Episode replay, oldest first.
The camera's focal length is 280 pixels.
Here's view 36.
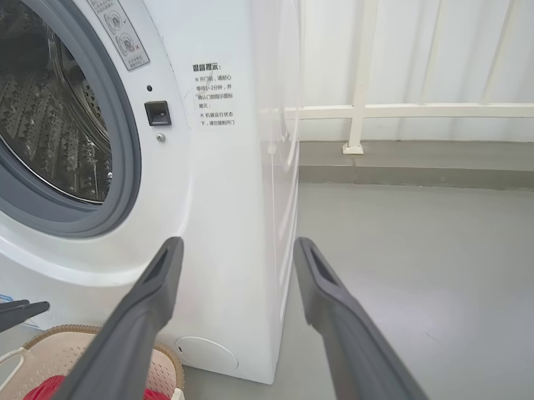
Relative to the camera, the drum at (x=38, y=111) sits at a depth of 55.3 centimeters.
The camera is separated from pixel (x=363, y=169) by 108.9 centimeters.
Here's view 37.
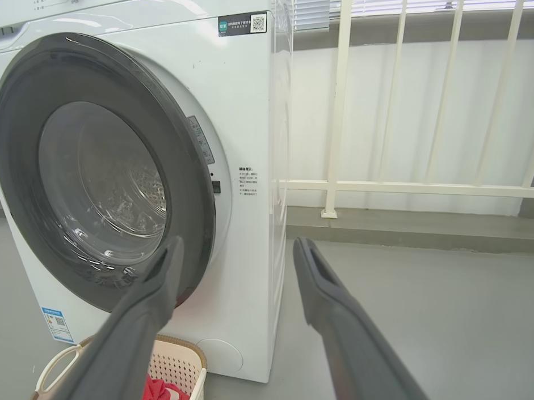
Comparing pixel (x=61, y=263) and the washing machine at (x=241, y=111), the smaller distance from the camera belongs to the washing machine at (x=241, y=111).
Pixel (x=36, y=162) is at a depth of 48.9 centimeters.
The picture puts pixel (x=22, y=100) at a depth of 42.3 centimeters.
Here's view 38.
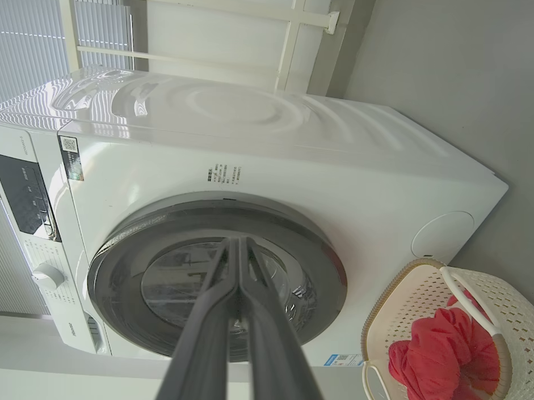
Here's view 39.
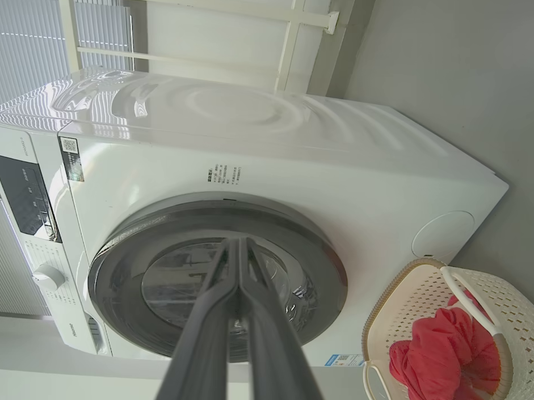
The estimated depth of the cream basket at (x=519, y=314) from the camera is 39.5 centimeters.
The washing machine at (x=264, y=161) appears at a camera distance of 40.5 centimeters.
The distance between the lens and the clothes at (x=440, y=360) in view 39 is 42.2 centimeters.
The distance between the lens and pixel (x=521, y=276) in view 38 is 47.5 centimeters.
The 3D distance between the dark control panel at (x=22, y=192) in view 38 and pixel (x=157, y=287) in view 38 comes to 27.4 centimeters.
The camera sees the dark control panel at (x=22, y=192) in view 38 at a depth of 38.2 centimeters.
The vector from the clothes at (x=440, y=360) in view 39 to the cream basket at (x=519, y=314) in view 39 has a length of 12.1 centimeters.
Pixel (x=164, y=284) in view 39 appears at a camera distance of 48.9 centimeters.
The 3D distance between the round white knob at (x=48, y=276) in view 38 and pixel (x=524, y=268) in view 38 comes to 81.6 centimeters.
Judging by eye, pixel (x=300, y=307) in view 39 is 54.3 centimeters from the camera.
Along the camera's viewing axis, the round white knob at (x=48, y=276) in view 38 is 45.6 centimeters out.
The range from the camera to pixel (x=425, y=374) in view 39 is 42.0 centimeters.
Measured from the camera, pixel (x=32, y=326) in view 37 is 74.5 centimeters away.
